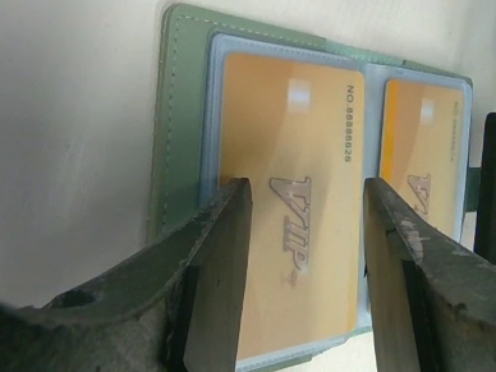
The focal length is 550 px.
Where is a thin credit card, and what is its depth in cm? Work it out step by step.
Location: (293, 100)
Edge pixels: (285, 348), (293, 60)
Size in the image = sqrt((293 - 285)^2 + (348 - 60)^2) = 288 px
Actual size ≈ 8.6 cm
Distance = focal length * actual size / size in the image = 550 * 8.6 / 288 = 16.4 cm
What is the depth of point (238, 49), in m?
0.152
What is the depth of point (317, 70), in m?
0.175
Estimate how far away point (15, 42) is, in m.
0.116
